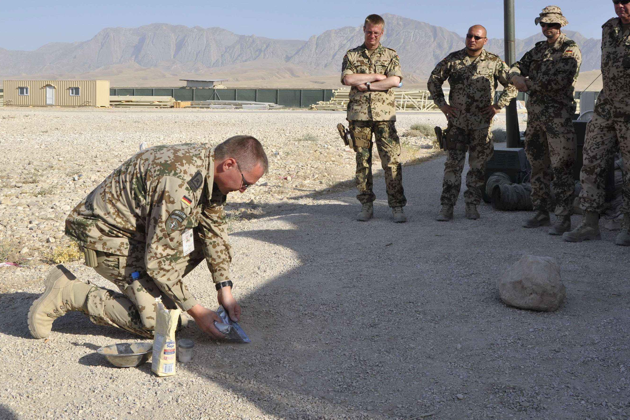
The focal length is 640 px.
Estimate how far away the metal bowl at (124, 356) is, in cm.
351.6
